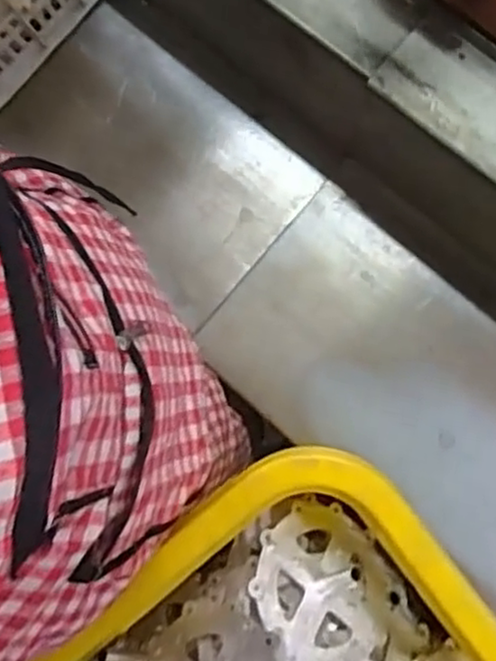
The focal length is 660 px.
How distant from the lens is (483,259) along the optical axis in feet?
2.12

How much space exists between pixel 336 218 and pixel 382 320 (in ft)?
0.39

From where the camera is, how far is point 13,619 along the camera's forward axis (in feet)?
1.28

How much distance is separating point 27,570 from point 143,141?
0.48 meters

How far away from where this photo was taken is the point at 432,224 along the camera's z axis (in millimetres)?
672

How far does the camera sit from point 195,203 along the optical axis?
2.325 feet

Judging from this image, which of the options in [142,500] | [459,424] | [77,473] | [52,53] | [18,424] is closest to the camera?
[18,424]

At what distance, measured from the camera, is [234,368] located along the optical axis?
0.70 m

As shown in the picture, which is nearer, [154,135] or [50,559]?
[50,559]

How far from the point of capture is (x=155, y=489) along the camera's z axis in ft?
1.63

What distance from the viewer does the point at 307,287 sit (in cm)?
68.7

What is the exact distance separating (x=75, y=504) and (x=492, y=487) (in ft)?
1.44

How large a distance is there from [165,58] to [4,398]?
1.835ft

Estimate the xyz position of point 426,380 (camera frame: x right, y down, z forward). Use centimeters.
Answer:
(18.4, 4.8, 68.6)

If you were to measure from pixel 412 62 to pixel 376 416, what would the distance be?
1.150 ft

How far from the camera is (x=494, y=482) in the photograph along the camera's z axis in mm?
657

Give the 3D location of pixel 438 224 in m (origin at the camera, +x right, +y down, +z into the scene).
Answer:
(0.198, -0.109, 0.658)

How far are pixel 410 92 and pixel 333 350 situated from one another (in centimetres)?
28.4

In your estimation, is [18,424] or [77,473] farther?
[77,473]

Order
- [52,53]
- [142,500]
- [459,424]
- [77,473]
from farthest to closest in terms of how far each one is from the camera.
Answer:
1. [52,53]
2. [459,424]
3. [142,500]
4. [77,473]

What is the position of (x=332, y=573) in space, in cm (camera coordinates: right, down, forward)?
(8.0, 20.7, 65.0)

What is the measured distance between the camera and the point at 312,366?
69.4 cm

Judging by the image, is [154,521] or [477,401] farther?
[477,401]
